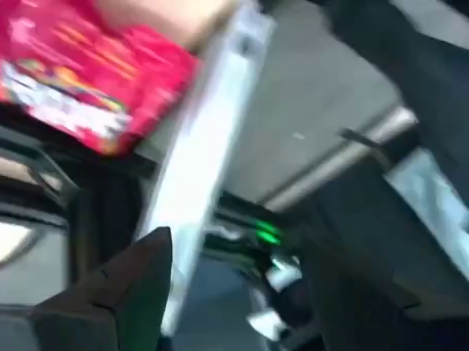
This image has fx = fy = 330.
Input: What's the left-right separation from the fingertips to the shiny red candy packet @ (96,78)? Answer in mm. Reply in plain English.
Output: Seen from the wrist camera, the shiny red candy packet @ (96,78) is offset from the fingertips by 62 mm to the left.
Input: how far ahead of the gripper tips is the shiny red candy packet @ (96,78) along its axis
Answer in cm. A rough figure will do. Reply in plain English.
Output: Looking down the gripper's axis, the fingertips are behind the shiny red candy packet @ (96,78) by 6 cm.
